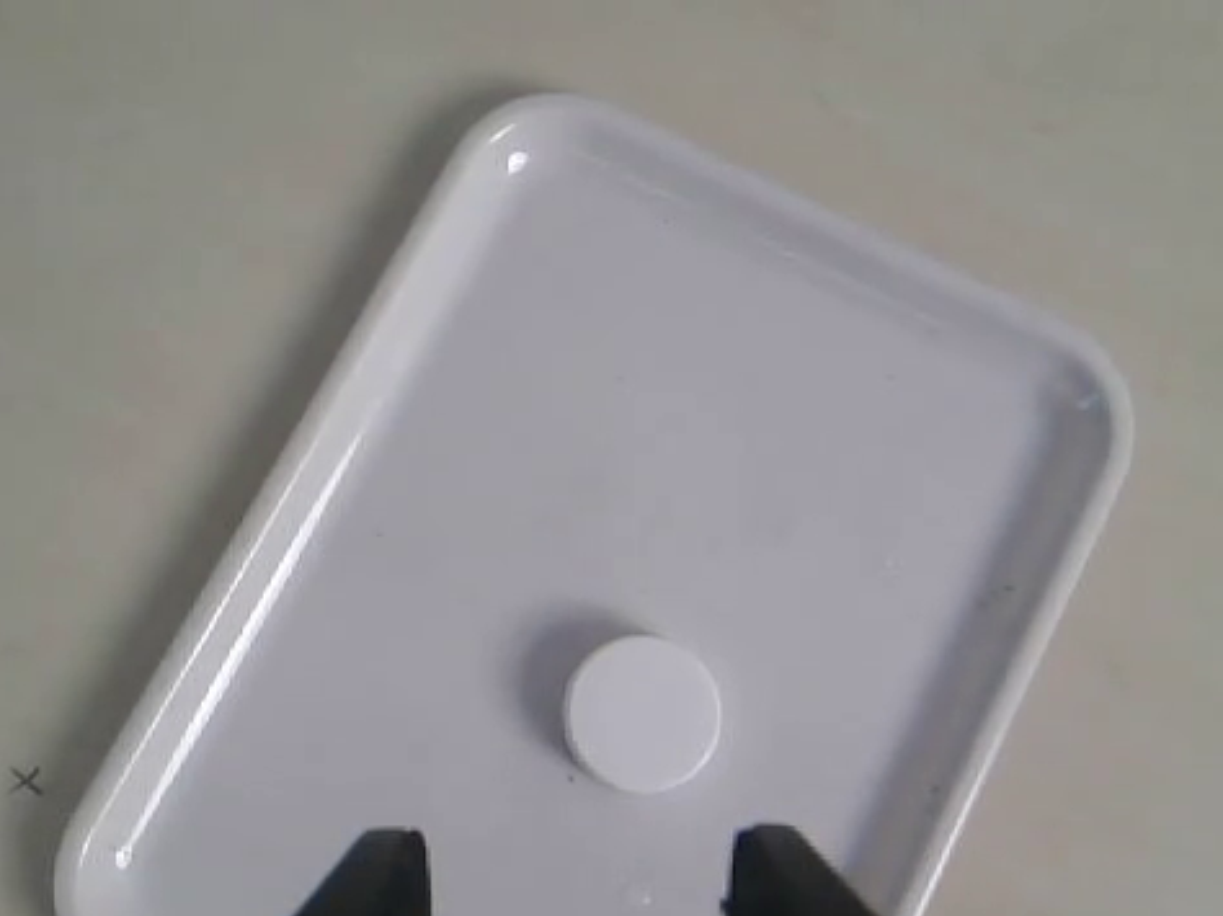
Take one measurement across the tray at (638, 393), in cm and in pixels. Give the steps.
Actual size ≈ 19.7 cm
Edge pixels: (270, 482), (944, 858)
Size in the image = √((944 − 270)² + (858 − 482)²) = 772 px
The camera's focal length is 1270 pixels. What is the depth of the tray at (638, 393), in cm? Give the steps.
Distance from the camera = focal length × actual size ÷ size in the image = 1270 × 19.7 ÷ 772 = 32.4 cm
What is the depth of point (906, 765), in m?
0.325
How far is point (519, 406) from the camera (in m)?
0.344
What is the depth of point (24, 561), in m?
0.339
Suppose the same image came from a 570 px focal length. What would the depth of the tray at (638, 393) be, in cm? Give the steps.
Distance from the camera = focal length × actual size ÷ size in the image = 570 × 19.7 ÷ 772 = 14.5 cm
